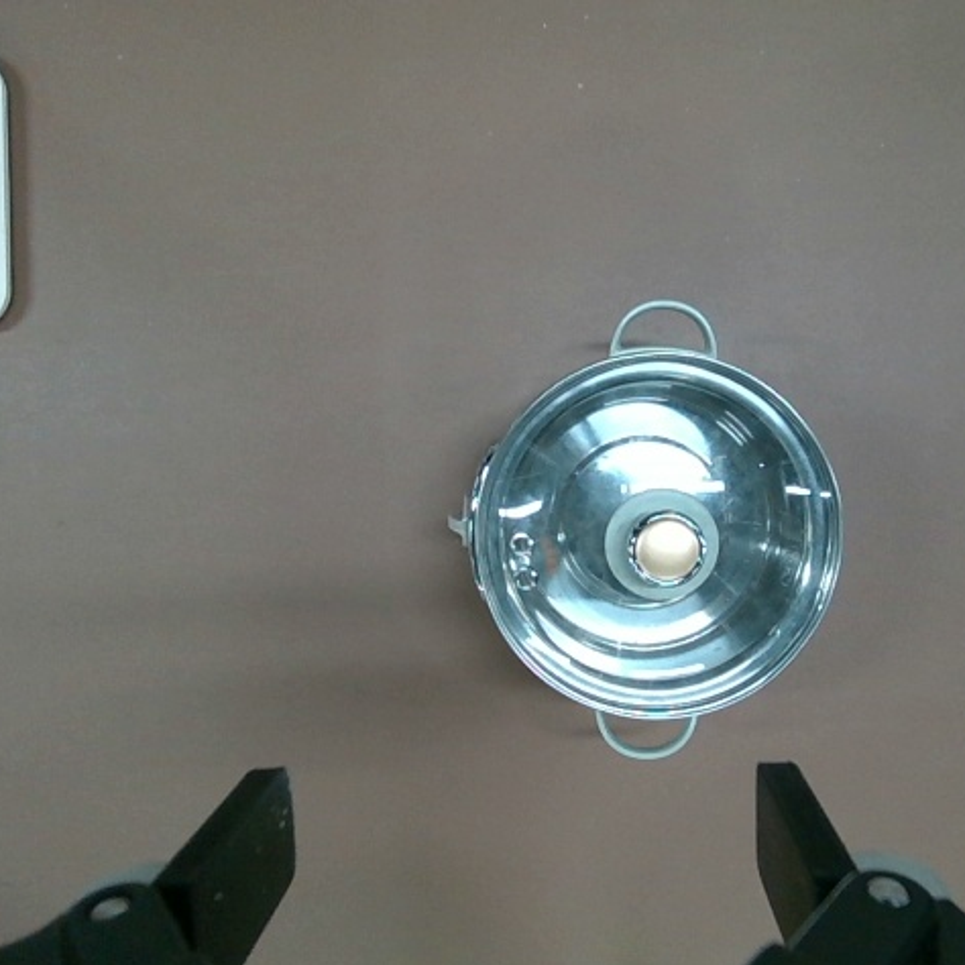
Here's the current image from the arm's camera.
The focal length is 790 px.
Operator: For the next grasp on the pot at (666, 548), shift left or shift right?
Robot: right
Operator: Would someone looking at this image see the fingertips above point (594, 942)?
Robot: yes
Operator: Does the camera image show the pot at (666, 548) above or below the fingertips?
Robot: above
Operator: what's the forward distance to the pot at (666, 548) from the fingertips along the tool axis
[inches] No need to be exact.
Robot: 12
